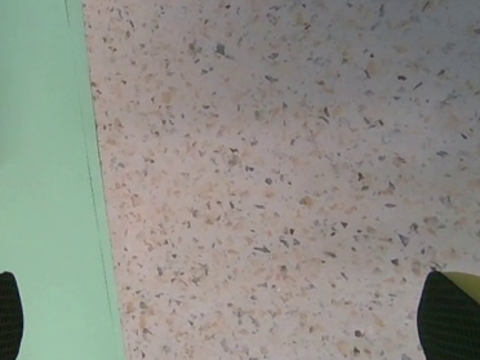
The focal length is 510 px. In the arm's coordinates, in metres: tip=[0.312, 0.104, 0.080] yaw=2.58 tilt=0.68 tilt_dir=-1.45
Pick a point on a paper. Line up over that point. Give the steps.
Paper: at (4, 159)
Going straight down, the gripper lands at: (324, 230)
Error right in the picture: about -0.143 m
Error up in the picture: about 0.020 m
Picture right, in the arm's axes = (cos(yaw), sin(yaw)) = (cos(2.58), sin(2.58)) = (-0.846, 0.533)
Picture up, in the arm's axes = (-sin(yaw), cos(yaw)) = (-0.533, -0.846)
Move = error right * picture right + error up * picture up = -0.143 * (-0.846, 0.533) + 0.020 * (-0.533, -0.846) = (0.110, -0.093) m
Goal = tip + move = (0.312, 0.104) + (0.110, -0.093) = (0.422, 0.011) m
Length of the move = sqrt(0.110^2 + (-0.093)^2) = 0.144 m
Lined up before moving (within 0.02 m)? 0.144 >= 0.02, so no
